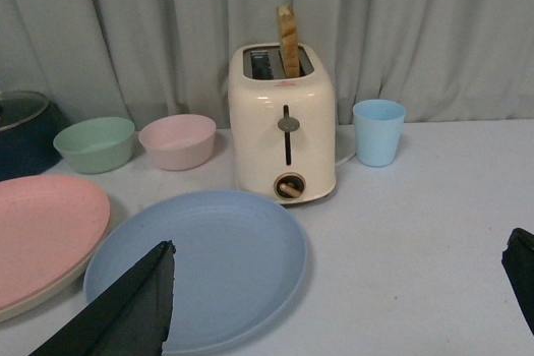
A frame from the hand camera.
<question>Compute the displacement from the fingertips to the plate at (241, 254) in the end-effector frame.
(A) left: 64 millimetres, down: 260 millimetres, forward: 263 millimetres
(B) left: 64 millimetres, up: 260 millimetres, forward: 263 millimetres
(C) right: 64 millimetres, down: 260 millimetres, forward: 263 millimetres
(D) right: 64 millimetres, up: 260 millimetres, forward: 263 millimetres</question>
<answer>(A) left: 64 millimetres, down: 260 millimetres, forward: 263 millimetres</answer>
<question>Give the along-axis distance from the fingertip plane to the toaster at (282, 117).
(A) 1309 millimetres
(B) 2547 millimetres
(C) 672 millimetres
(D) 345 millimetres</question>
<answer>(D) 345 millimetres</answer>
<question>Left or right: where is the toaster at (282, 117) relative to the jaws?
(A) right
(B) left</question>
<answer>(B) left</answer>
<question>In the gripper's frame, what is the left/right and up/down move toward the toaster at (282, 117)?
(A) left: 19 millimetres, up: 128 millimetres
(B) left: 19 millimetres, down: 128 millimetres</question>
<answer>(B) left: 19 millimetres, down: 128 millimetres</answer>
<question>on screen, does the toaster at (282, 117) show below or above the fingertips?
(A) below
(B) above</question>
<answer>(B) above</answer>
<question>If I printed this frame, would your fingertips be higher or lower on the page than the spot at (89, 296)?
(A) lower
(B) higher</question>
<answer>(B) higher</answer>
